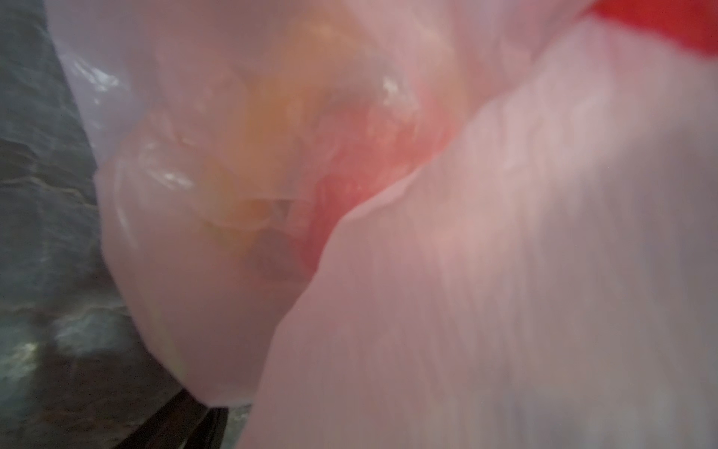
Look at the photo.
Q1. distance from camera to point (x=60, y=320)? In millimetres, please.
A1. 83

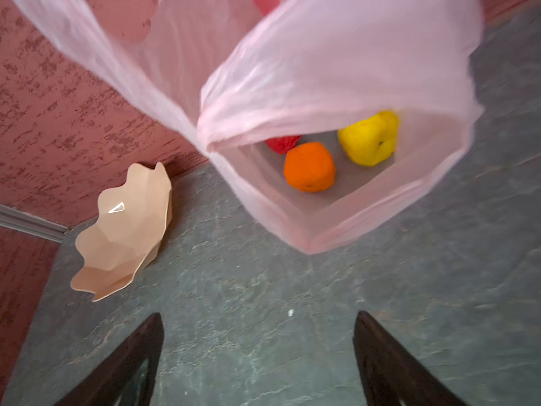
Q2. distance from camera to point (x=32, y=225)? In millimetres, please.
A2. 590

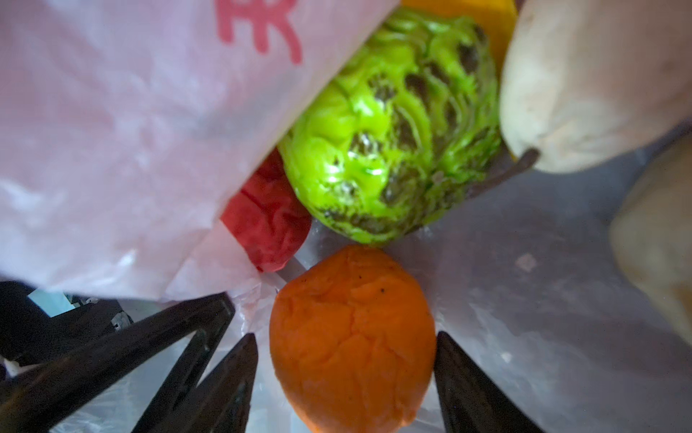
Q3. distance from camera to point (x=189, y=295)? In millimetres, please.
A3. 94

